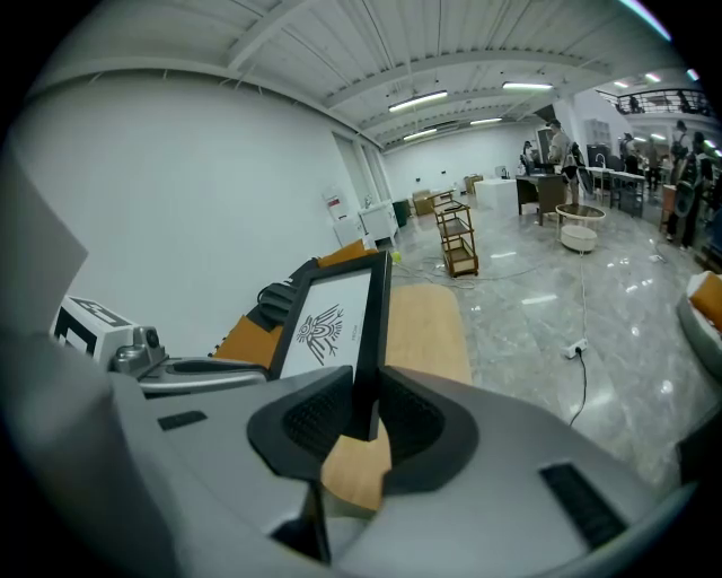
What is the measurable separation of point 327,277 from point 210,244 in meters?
1.199

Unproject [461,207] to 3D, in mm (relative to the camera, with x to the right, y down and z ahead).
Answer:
(887, -709, 1351)

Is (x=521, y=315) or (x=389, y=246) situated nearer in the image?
(x=521, y=315)

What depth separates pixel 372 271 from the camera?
149 mm

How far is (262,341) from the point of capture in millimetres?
871

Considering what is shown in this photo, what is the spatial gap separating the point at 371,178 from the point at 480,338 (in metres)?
4.688

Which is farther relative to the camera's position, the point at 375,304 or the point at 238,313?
the point at 238,313

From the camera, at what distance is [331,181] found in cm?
233.3

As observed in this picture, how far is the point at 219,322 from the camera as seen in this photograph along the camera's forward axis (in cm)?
84.2

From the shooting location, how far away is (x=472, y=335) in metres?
1.022

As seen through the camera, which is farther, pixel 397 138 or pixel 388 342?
pixel 397 138

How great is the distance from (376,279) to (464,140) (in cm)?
663.3

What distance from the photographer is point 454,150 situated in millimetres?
4155

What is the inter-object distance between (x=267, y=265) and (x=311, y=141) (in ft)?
6.884

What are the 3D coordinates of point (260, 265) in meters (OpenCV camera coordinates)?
(-0.800, -0.145, 1.178)

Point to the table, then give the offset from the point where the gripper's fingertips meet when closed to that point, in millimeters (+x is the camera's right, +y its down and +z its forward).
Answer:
(422, 327), offset (255, 133, 592)

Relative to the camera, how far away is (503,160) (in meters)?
3.735

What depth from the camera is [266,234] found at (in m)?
1.266
